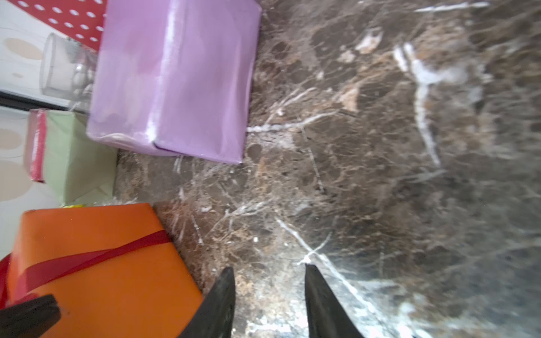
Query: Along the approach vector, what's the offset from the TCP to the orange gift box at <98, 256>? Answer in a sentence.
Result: The approach depth from the fingertips to the orange gift box at <98, 256> is about 5.3 cm.
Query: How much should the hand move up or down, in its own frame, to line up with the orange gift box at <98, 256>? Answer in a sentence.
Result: The up/down move of the end effector in its own frame that lines it up with the orange gift box at <98, 256> is 5.3 cm down.
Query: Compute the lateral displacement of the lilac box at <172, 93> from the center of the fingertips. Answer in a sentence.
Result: I need to move sideways to line up with the lilac box at <172, 93>, and the move is 6.1 cm left.
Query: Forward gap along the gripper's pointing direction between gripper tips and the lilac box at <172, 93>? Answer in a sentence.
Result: The forward distance from the fingertips along the gripper's pointing direction to the lilac box at <172, 93> is 6.0 cm.
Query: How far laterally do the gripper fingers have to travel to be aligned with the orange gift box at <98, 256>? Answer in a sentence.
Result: Measured sideways from the fingers, the position of the orange gift box at <98, 256> is 15.2 cm left.
